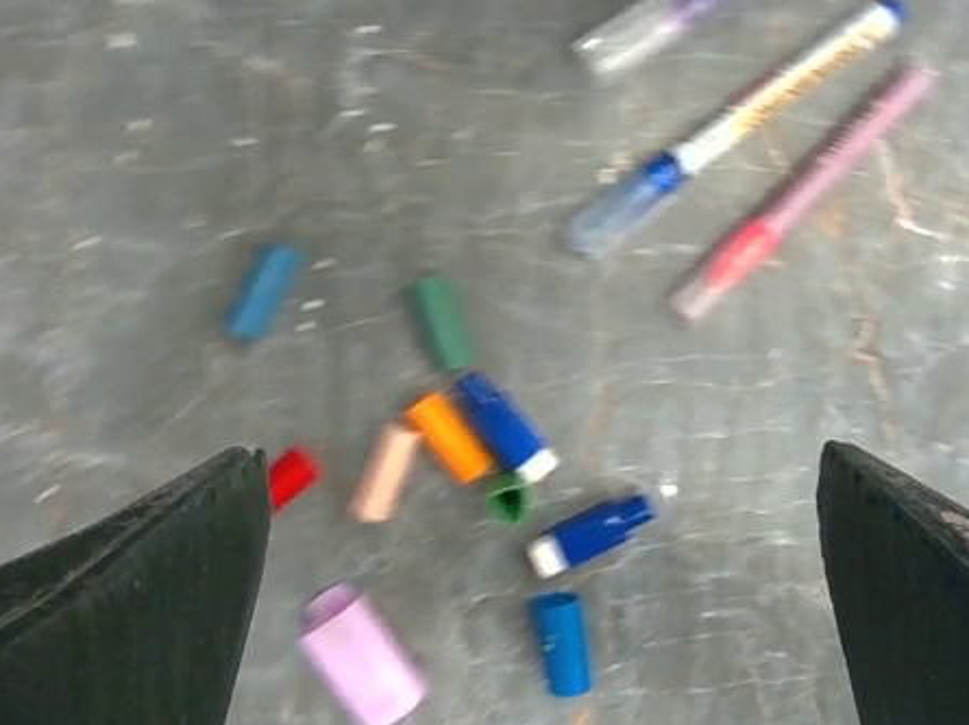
Moving straight along its axis, the tool tip reaches the level of the loose pen caps at [454, 438] after 8.8 cm.
In the left-right direction, the loose pen caps at [454, 438] is displaced from the claw by 2.9 cm left.
